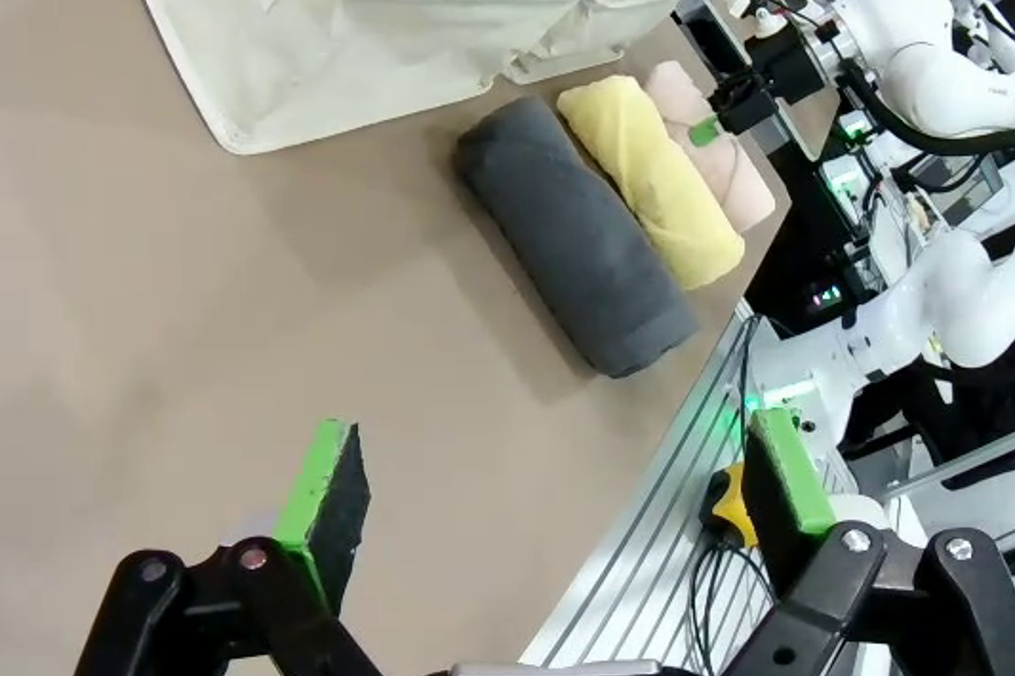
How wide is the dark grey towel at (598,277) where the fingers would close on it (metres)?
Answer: 0.083
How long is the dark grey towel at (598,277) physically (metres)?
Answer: 0.203
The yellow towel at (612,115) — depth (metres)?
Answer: 0.622
